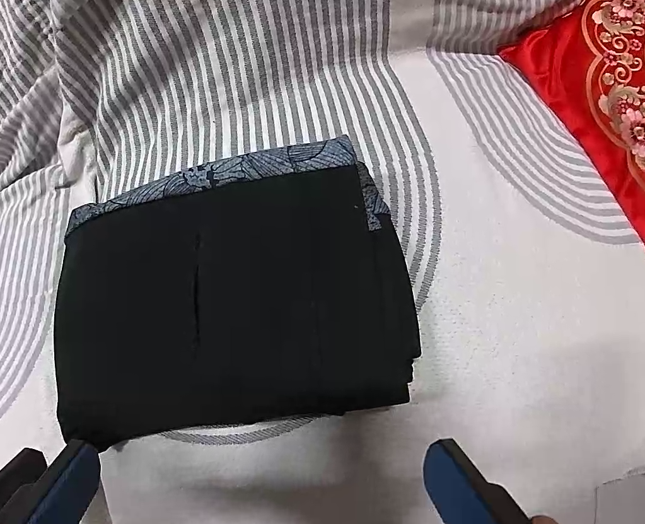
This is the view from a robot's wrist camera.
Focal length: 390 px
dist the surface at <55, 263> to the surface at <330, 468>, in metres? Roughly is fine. 0.34m
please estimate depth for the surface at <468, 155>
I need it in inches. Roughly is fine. 14in
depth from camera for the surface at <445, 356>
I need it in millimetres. 275mm
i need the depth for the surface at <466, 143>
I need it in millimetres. 351mm
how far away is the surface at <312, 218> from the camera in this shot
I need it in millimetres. 259mm
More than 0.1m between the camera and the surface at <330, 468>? yes
